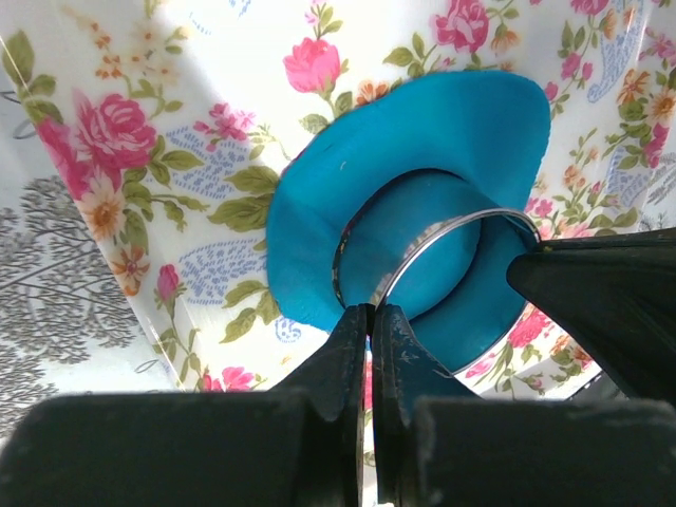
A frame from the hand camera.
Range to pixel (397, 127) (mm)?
About 140 millimeters
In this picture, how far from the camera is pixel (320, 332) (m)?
About 0.179 meters
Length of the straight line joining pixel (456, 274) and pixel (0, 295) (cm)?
About 14.4 centimeters
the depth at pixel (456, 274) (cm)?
About 17.5 centimeters
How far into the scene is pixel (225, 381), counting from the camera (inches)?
About 6.7 inches
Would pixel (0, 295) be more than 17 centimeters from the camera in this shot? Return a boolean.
False
